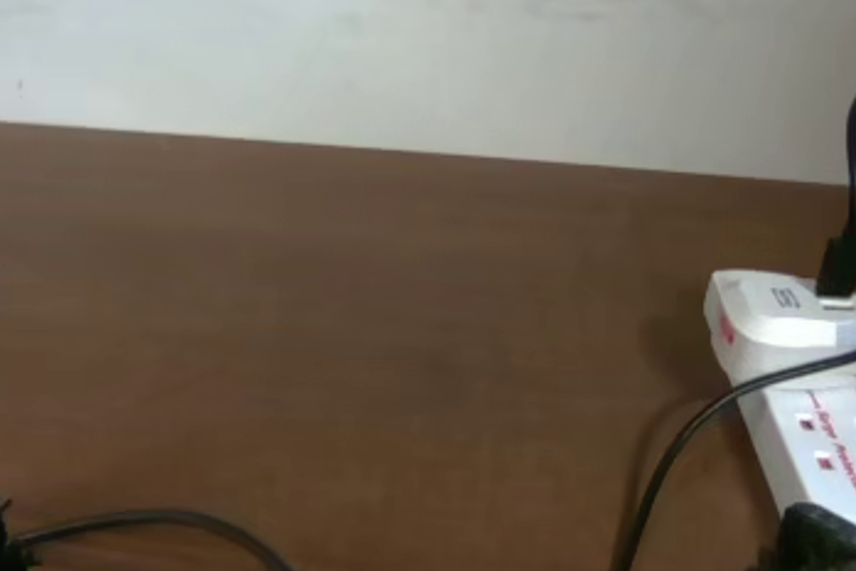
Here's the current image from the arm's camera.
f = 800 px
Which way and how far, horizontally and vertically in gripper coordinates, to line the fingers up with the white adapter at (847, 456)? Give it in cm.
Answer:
It's 17.9 cm to the right and 13.6 cm down in the gripper's frame.
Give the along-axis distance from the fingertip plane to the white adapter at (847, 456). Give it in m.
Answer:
The white adapter at (847, 456): 0.181 m.
